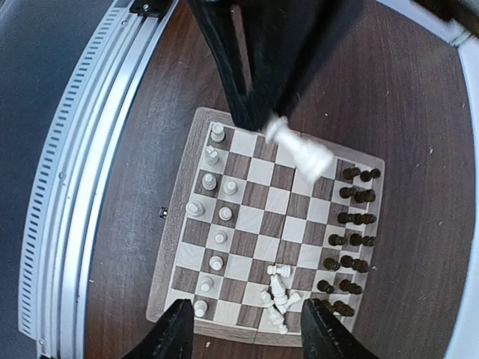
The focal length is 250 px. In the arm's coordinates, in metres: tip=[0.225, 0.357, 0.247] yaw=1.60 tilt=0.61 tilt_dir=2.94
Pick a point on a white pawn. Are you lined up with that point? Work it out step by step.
White pawn: at (200, 306)
Spot straight below the gripper: (219, 255)
Offset right in the picture ≈ -0.025 m
Offset up in the picture ≈ -0.063 m
Picture right, in the arm's axes = (cos(yaw), sin(yaw)) = (cos(1.60), sin(1.60)) = (-0.029, 1.000)
Picture up, in the arm's axes = (-sin(yaw), cos(yaw)) = (-1.000, -0.029)
Move = offset right × picture right + offset up × picture up = -0.025 × (-0.029, 1.000) + (-0.063) × (-1.000, -0.029) = (0.064, -0.023) m
Goal = tip + move = (0.225, 0.357) + (0.064, -0.023) = (0.289, 0.334) m
Distance to move = √(0.064² + (-0.023)²) = 0.068 m
Lined up (within 0.02 m)? 0.068 ≥ 0.02, so no
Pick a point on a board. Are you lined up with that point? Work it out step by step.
Board: at (283, 222)
Spot straight below the gripper: (219, 255)
Offset right in the picture ≈ 0.079 m
Offset up in the picture ≈ 0.039 m
Picture right, in the arm's axes = (cos(yaw), sin(yaw)) = (cos(1.60), sin(1.60)) = (-0.029, 1.000)
Picture up, in the arm's axes = (-sin(yaw), cos(yaw)) = (-1.000, -0.029)
Move = offset right × picture right + offset up × picture up = 0.079 × (-0.029, 1.000) + 0.039 × (-1.000, -0.029) = (-0.041, 0.078) m
Goal = tip + move = (0.225, 0.357) + (-0.041, 0.078) = (0.184, 0.435) m
Distance to move = √((-0.041)² + 0.078²) = 0.088 m
Lined up (within 0.02 m)? 0.088 ≥ 0.02, so no
